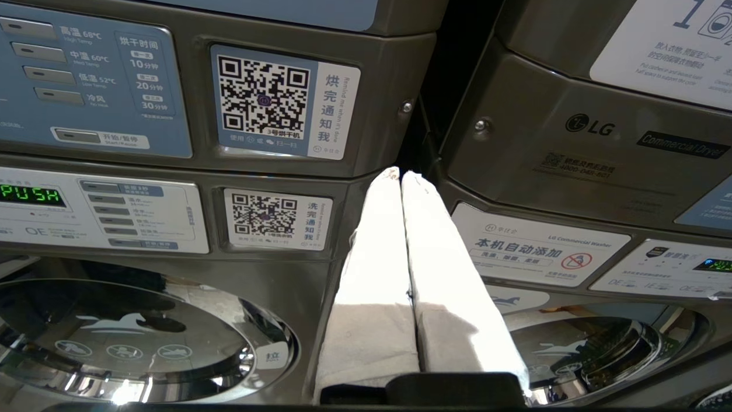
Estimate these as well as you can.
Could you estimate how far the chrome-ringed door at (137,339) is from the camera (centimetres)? 59 cm
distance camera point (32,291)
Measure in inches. 19 in
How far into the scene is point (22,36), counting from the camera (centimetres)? 23 cm
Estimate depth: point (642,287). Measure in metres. 0.47 m
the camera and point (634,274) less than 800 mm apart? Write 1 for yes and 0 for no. 1
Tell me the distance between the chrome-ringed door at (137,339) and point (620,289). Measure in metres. 0.69 m
